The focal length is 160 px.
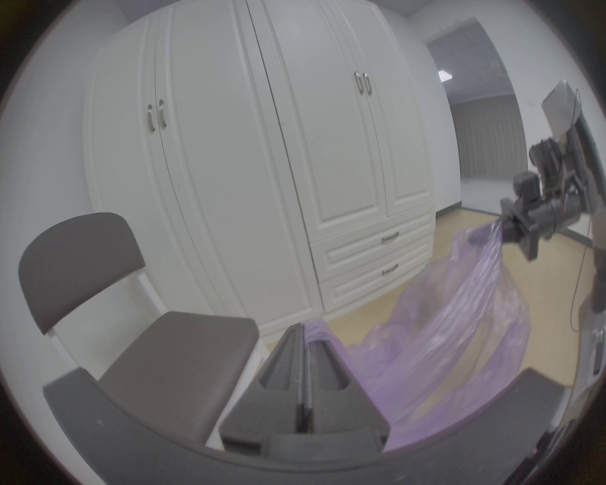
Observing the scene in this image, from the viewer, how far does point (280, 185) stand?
1.764 feet

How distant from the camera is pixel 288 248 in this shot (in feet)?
2.002

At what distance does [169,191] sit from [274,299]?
56.5cm

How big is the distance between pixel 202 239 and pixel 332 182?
51.4 cm

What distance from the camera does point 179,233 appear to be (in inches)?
19.01

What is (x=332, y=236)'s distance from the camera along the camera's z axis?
64.5 centimetres

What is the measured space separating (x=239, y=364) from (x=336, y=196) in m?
0.590

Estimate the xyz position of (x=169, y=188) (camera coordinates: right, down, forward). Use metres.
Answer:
(-0.439, -0.180, 0.434)

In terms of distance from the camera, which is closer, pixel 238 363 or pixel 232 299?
pixel 238 363

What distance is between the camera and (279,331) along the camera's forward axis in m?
0.719

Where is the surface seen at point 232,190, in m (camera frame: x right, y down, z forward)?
(-0.230, -0.172, 0.500)

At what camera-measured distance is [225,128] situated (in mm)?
433

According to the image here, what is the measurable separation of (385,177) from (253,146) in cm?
55.2

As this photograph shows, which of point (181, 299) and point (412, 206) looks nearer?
point (181, 299)

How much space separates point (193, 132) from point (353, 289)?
0.915m

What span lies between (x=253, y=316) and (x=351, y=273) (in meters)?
0.478

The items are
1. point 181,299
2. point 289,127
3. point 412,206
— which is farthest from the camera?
point 412,206

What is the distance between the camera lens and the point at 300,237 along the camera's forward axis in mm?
612

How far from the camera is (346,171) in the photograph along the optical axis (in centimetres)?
58.9

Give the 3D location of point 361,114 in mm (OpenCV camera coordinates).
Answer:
(238, -520, 535)

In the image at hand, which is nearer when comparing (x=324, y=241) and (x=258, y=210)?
(x=258, y=210)

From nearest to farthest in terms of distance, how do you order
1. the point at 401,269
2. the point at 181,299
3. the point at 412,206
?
1. the point at 181,299
2. the point at 412,206
3. the point at 401,269

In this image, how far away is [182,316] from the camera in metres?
0.360
